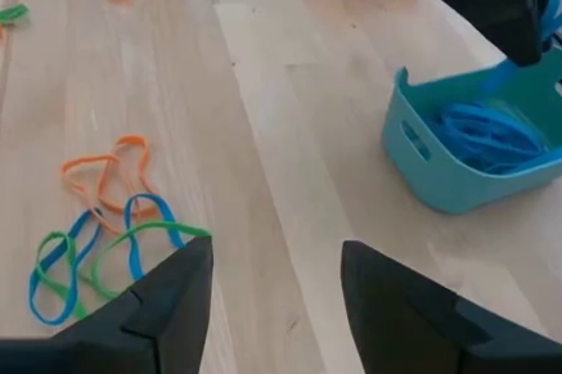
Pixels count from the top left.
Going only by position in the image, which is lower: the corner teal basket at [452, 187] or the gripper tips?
the gripper tips
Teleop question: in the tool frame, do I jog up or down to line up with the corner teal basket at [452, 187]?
down
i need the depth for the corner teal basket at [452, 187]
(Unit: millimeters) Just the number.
261
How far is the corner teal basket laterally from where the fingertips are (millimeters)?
122 right
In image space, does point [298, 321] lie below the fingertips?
yes
